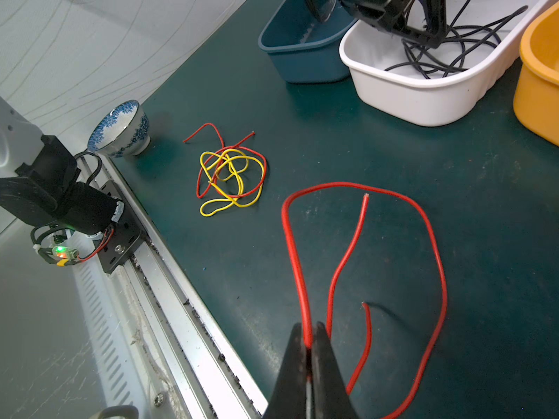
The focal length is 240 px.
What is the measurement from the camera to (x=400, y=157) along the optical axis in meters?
0.237

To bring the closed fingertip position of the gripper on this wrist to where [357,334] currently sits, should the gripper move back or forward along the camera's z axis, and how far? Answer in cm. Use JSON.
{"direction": "forward", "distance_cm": 9.2}

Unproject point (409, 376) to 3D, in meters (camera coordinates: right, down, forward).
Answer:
(0.093, 0.112, 0.160)

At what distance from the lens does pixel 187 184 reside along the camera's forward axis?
15.36 inches

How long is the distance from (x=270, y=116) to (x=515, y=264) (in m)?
0.336

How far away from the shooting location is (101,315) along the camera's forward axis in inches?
13.25

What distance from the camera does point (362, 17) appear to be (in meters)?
0.201

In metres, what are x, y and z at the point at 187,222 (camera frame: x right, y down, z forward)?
(-0.125, 0.016, 0.348)

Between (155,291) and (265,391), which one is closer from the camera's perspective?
(265,391)

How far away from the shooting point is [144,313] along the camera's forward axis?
1.007 ft

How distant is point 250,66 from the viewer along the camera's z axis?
48.0 centimetres

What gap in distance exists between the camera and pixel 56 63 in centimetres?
54.6

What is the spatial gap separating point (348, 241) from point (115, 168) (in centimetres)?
51.5

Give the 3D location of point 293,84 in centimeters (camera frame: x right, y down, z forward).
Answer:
(2.6, -19.4, 38.4)

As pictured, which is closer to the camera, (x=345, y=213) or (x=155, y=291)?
(x=345, y=213)

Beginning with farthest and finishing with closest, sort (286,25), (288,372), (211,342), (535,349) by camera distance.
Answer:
(286,25) → (211,342) → (535,349) → (288,372)

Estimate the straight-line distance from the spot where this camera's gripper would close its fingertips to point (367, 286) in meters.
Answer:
0.125

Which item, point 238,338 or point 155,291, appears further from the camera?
point 155,291

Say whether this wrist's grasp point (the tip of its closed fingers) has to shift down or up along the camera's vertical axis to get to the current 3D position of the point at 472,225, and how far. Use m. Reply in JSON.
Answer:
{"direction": "up", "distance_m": 0.035}

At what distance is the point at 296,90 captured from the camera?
0.374 metres

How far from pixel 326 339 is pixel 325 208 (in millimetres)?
180

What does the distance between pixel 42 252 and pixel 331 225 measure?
46.5 cm

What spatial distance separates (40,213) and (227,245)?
9.10 inches

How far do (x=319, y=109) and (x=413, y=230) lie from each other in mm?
210

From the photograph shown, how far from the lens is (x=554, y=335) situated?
13.2cm

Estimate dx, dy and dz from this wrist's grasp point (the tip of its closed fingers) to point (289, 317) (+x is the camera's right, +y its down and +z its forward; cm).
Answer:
(0.0, 4.6, 12.5)

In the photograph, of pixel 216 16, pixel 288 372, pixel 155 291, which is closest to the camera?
pixel 288 372
